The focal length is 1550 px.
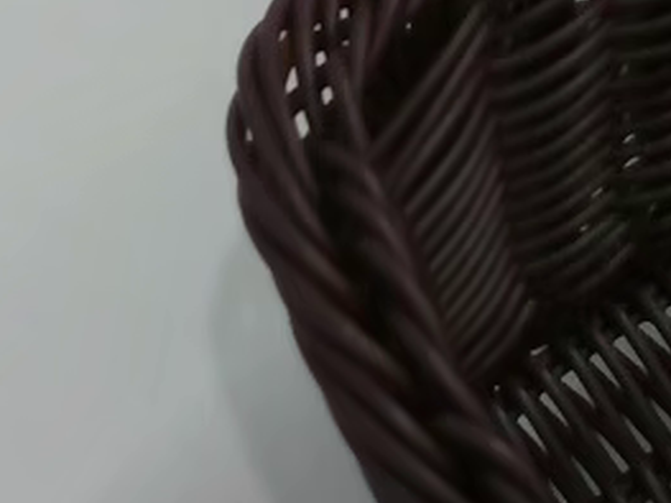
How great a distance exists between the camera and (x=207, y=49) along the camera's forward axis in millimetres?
445

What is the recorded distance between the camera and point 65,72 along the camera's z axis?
451 mm

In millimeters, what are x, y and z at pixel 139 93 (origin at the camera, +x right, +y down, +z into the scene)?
(-56, -45, 442)

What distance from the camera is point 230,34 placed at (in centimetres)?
44.5

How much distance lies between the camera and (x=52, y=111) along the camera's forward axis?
0.445 m

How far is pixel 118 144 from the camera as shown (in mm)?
435

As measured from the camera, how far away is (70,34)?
457 mm

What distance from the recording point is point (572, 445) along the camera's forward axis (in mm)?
390

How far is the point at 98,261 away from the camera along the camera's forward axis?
41.9 cm

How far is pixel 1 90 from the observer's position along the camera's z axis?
45.2cm
